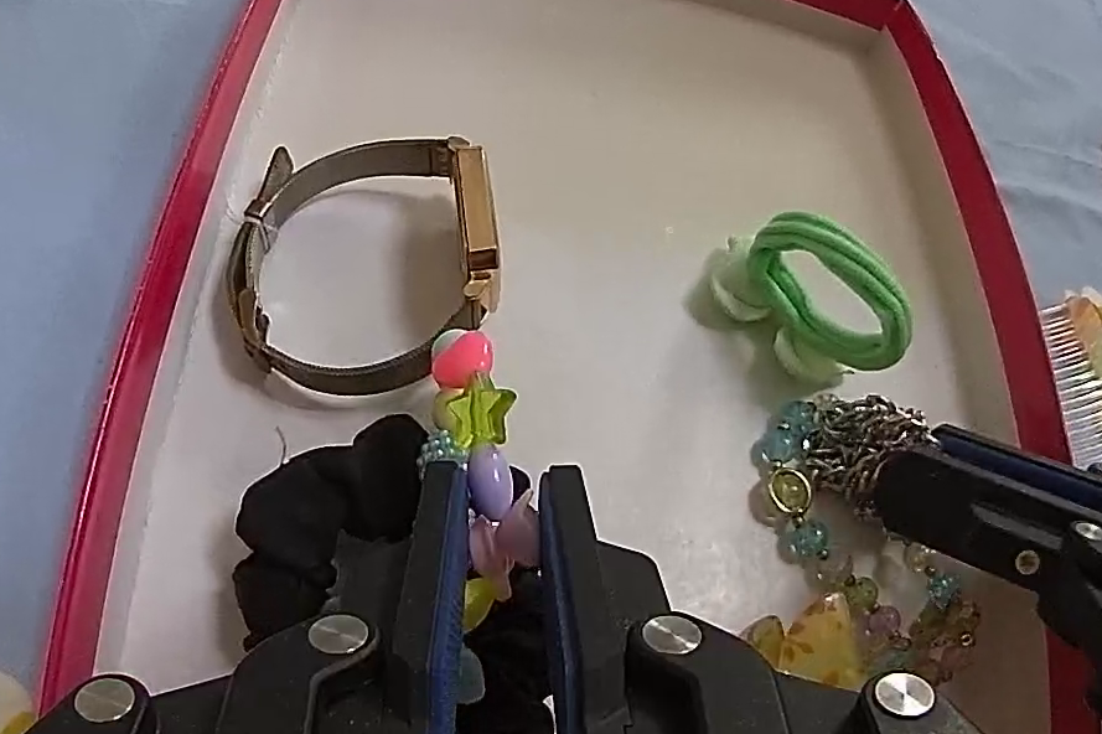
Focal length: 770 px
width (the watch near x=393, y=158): 6 centimeters
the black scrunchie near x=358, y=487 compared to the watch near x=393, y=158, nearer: the black scrunchie
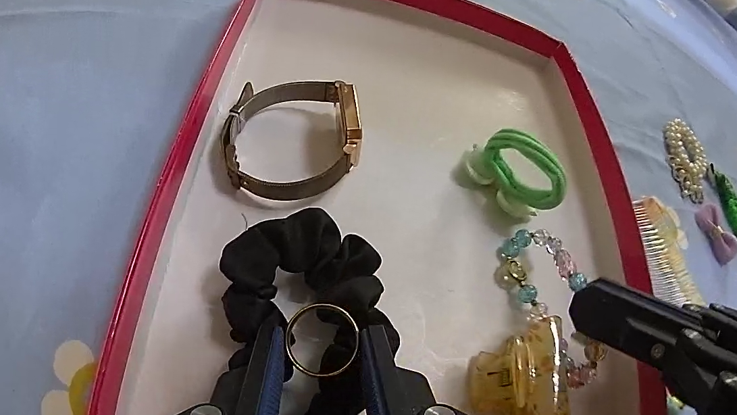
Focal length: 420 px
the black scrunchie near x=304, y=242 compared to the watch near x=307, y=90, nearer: the black scrunchie
